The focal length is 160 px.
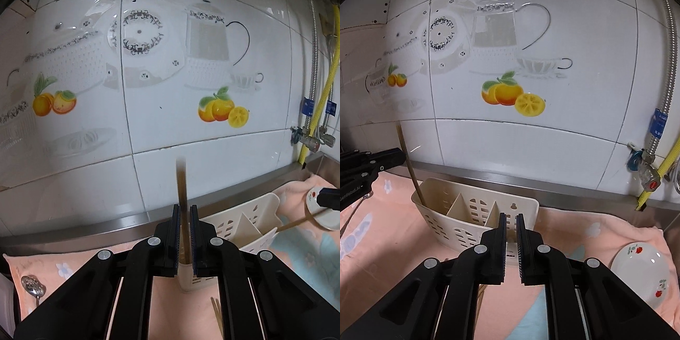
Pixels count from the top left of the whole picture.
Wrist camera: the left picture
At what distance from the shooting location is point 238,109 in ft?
0.76

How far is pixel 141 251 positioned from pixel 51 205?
23.5 cm

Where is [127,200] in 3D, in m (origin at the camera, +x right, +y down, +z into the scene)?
(-0.068, 0.049, 0.253)

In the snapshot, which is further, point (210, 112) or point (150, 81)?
point (210, 112)

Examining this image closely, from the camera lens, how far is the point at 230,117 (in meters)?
0.24

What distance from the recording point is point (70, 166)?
0.20 meters

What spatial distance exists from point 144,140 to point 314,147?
0.36 metres

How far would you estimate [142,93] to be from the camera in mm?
182

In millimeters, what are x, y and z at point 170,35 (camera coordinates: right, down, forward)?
(-4, -169, 150)

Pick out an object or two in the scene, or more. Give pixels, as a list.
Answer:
- slotted metal spoon (33, 285)
- brown chopstick (182, 183)

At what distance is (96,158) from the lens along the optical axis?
20.4cm

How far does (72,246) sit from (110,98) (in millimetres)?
248

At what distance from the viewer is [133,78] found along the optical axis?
169mm

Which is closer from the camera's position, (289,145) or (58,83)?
(58,83)

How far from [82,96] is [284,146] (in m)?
0.42

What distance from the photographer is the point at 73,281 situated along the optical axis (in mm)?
44

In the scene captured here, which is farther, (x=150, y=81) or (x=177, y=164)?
(x=177, y=164)

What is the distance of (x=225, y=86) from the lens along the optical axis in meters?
0.21
